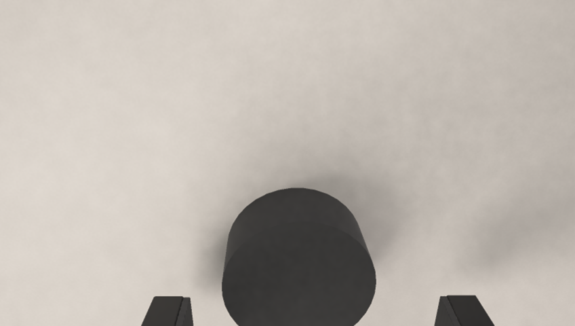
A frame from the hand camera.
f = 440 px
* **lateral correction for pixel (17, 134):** left
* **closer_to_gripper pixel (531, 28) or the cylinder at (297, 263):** cylinder at (297, 263)
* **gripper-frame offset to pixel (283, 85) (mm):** left by 9, up by 70, forward by 24
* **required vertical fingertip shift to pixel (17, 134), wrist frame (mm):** up by 57
